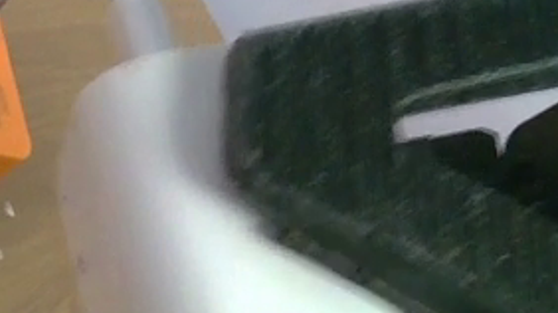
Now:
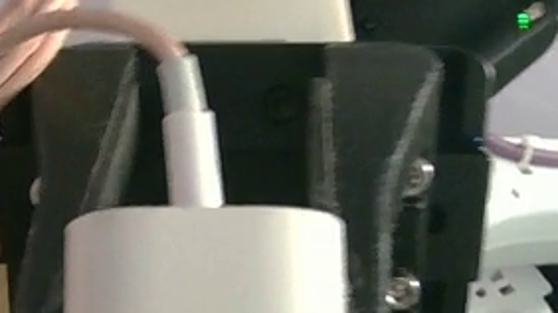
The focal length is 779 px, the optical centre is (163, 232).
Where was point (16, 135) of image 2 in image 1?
moved
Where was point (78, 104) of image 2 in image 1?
moved
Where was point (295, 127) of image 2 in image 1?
moved
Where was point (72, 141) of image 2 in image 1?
moved
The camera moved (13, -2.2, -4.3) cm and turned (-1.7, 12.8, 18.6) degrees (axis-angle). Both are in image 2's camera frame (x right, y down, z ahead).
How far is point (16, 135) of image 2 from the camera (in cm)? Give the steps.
Same point in image 1: it moved, so can't triangulate
Estimated depth ≈ 14.1 cm
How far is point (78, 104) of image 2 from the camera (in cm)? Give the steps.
Same point in image 1: it moved, so can't triangulate
Estimated depth ≈ 12.8 cm
